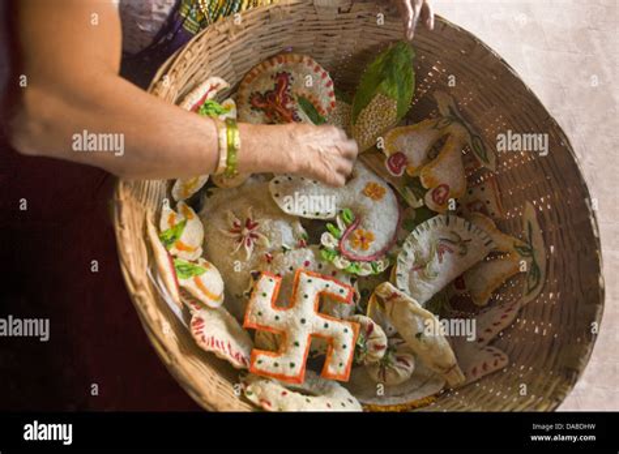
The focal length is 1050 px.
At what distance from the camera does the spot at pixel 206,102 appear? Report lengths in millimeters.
1189 mm
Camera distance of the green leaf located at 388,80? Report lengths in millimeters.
1242 mm
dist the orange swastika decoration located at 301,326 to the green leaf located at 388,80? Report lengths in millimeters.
313 mm
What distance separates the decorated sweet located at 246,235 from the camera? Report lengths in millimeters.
1202 mm
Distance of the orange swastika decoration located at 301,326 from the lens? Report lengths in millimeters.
1161 mm
